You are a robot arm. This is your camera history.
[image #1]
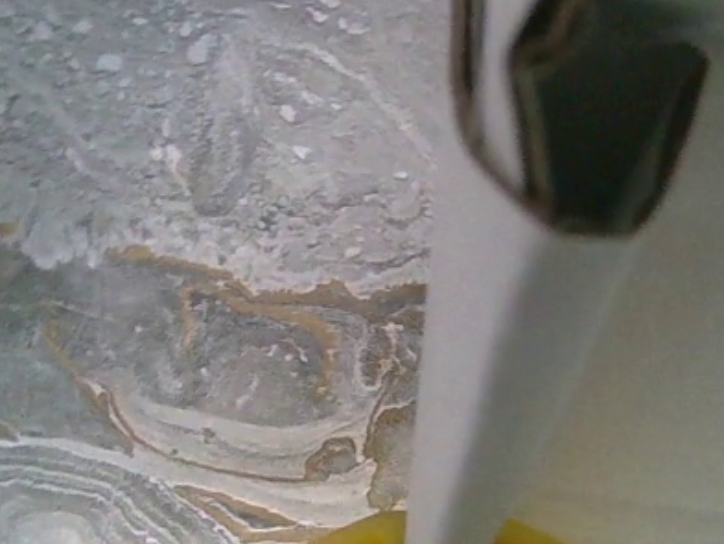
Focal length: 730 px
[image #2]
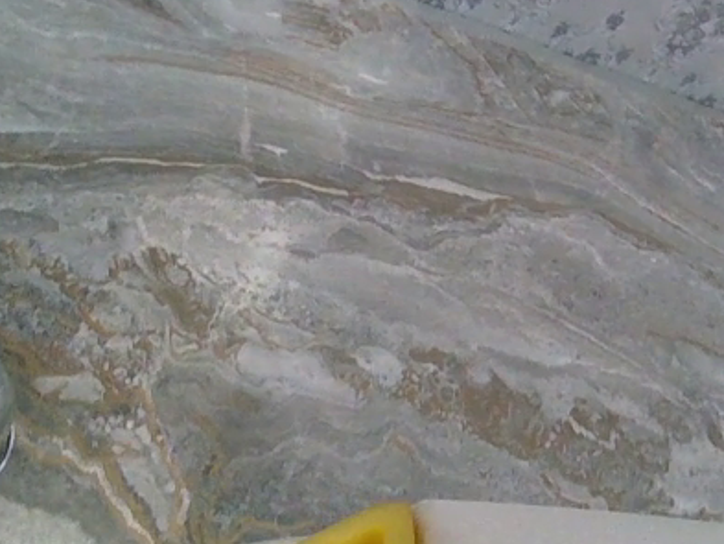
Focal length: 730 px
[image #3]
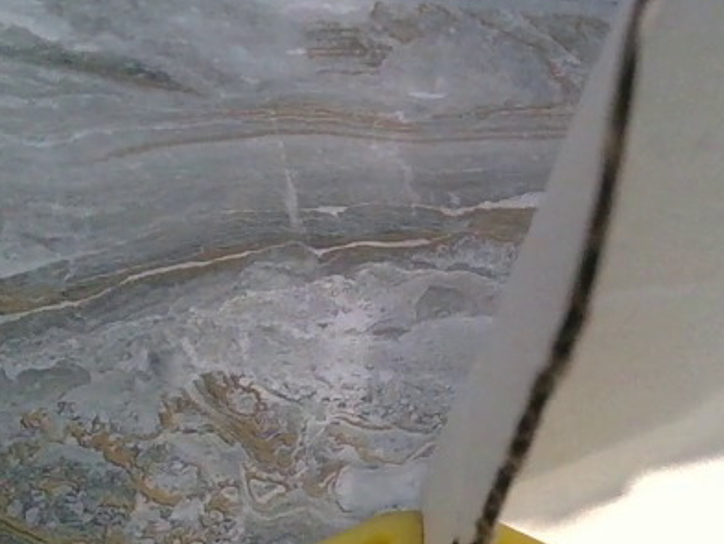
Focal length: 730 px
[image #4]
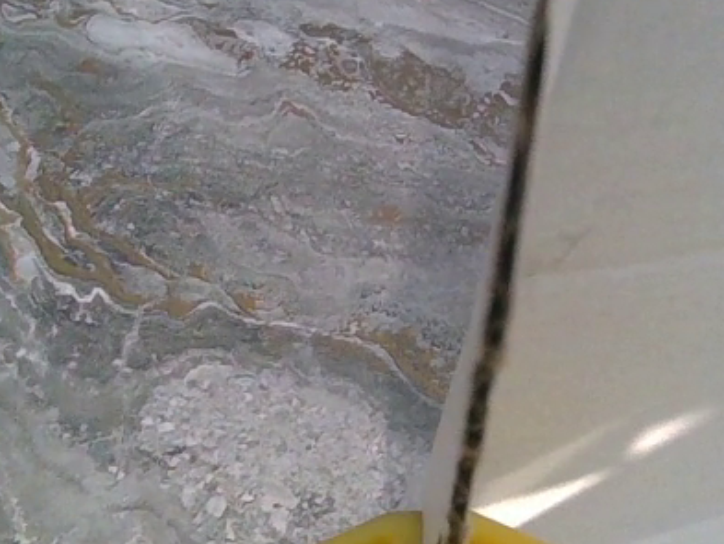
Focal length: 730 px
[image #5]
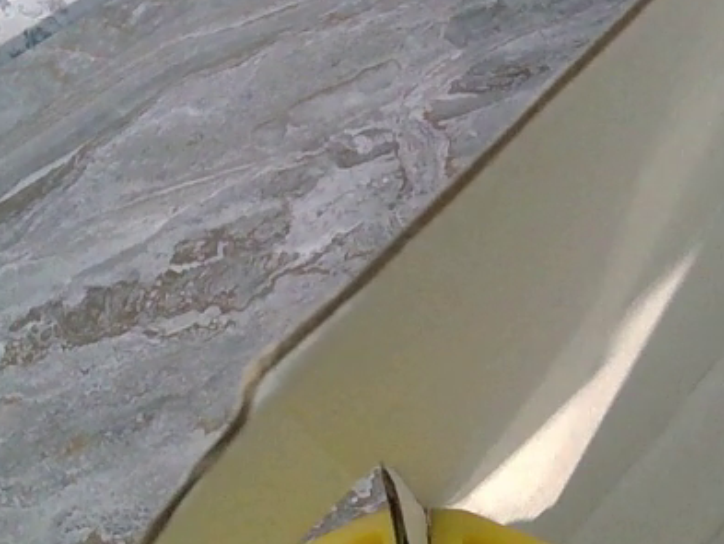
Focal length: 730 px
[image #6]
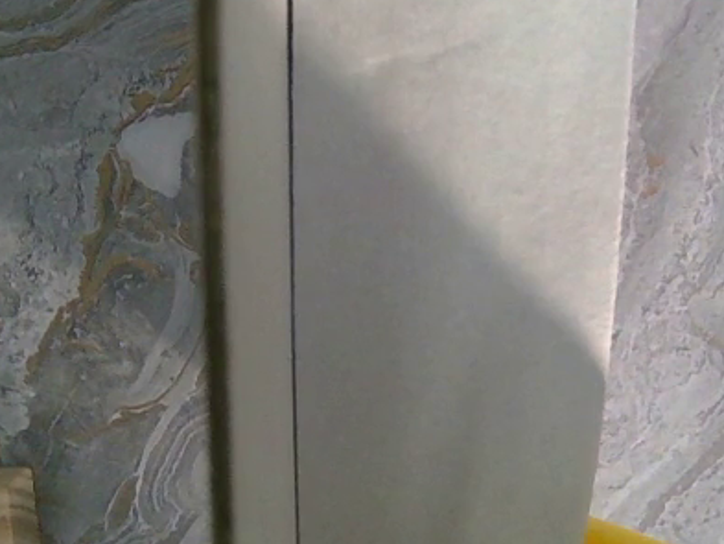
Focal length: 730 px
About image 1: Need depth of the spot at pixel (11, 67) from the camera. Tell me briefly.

The spot at pixel (11, 67) sits about 5.1 inches away.

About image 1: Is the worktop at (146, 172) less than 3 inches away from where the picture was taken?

No.

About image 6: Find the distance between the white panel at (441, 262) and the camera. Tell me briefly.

Its depth is about 2.2 inches.

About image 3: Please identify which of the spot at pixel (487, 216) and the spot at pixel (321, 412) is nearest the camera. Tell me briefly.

Should be the spot at pixel (321, 412).

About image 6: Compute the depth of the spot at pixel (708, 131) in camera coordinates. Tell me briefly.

The spot at pixel (708, 131) sits about 7.3 inches away.

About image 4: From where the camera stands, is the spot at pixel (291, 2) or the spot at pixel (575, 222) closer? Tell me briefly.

I'd say the spot at pixel (575, 222).

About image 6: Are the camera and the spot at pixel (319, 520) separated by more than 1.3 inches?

Yes.

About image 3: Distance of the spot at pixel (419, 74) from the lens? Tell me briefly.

Looks like 10.6 inches.

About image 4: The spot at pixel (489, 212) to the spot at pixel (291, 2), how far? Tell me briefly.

About 3.5 inches.

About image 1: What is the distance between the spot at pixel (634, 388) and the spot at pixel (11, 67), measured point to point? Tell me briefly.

Just about 4.7 inches.

